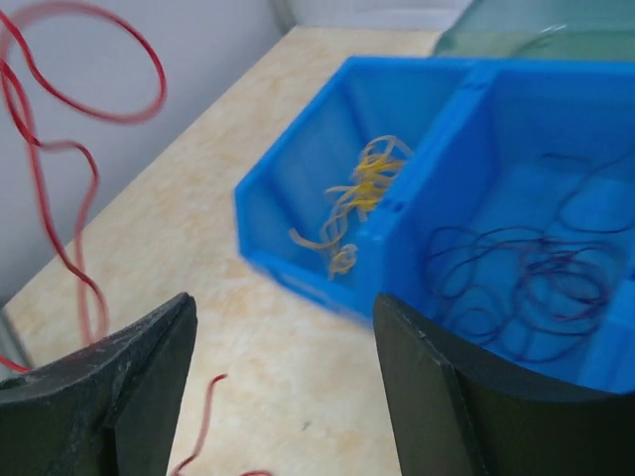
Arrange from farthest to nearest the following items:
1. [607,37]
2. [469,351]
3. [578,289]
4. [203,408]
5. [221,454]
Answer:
[607,37]
[203,408]
[221,454]
[578,289]
[469,351]

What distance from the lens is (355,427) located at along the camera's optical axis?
33.7 cm

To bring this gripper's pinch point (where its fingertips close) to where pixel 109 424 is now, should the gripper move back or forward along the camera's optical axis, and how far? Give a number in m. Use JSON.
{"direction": "back", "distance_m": 0.073}

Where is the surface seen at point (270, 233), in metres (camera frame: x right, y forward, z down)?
(-0.047, 0.424, -0.004)

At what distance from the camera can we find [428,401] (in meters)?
0.095

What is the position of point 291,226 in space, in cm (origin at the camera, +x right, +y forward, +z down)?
(-2.8, 44.3, -1.2)

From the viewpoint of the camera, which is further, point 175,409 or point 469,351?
point 175,409

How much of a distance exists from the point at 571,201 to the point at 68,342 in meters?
0.583

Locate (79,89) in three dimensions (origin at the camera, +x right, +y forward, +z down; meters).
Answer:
(-0.368, 0.645, -0.230)

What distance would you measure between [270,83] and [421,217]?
49.3 cm

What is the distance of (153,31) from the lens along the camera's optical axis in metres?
0.695

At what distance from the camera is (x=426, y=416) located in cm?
9.6

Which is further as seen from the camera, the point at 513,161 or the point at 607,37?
the point at 607,37

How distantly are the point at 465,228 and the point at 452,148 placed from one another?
0.093 metres

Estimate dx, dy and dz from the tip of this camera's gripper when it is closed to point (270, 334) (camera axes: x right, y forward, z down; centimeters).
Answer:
(-3.6, 27.1, 7.3)

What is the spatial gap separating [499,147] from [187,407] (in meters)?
0.384

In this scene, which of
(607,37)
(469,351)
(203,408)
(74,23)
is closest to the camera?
(469,351)

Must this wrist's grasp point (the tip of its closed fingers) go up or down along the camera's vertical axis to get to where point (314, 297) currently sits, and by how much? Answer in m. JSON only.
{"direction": "down", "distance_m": 0.031}

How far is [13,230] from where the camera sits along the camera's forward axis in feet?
2.102

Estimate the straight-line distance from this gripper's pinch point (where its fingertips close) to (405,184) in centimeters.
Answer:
19.6

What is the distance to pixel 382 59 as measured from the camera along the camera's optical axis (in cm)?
43.6

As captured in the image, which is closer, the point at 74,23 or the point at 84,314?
the point at 84,314

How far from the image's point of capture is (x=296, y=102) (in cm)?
66.0

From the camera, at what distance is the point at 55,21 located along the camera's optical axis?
0.594 metres

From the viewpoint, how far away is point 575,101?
13.59 inches

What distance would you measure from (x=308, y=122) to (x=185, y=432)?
318mm

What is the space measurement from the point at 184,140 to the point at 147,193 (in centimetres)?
12.0
